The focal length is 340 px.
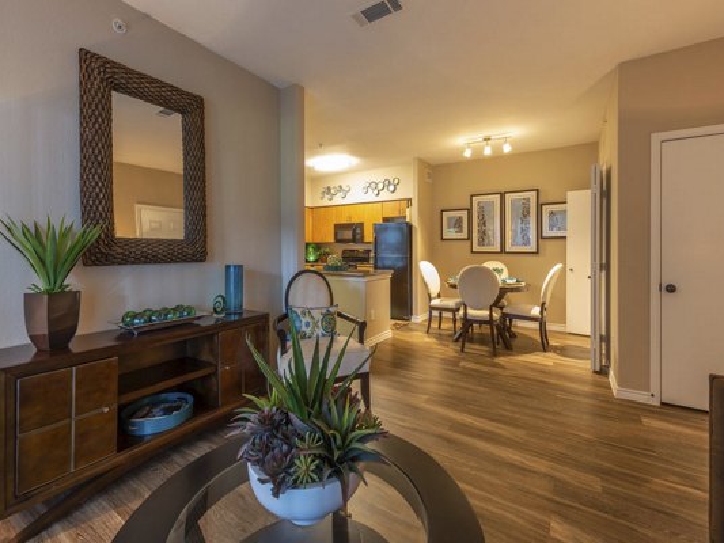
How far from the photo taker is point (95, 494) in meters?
1.70

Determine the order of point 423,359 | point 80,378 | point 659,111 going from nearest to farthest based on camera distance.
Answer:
point 80,378
point 659,111
point 423,359

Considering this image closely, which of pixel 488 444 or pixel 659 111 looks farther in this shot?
pixel 659 111

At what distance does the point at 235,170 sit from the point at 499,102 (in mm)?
2574

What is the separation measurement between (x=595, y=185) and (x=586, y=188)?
190 centimetres

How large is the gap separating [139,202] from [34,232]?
55 cm

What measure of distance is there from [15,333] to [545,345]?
4536 mm

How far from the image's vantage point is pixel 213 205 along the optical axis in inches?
101

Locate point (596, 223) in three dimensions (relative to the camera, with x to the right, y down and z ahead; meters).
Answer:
(2.16, -0.45, 3.15)

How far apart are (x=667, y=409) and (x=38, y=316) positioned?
3924 millimetres

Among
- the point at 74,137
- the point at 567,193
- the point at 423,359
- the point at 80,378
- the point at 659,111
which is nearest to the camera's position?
the point at 80,378

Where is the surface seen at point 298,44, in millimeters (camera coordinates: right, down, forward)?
(-448, -1602, 2418)

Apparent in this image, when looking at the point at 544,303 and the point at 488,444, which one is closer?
the point at 488,444

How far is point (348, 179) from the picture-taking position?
6499mm

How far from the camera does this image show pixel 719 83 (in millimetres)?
2378

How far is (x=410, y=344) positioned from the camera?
4.32 meters

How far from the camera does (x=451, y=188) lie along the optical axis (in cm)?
574

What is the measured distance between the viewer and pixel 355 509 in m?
1.19

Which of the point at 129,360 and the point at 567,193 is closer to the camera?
the point at 129,360

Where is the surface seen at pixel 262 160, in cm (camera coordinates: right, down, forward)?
(-85, -95, 294)

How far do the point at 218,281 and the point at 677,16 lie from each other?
3.50 m

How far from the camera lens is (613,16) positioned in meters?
2.14

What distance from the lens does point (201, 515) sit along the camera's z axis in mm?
962
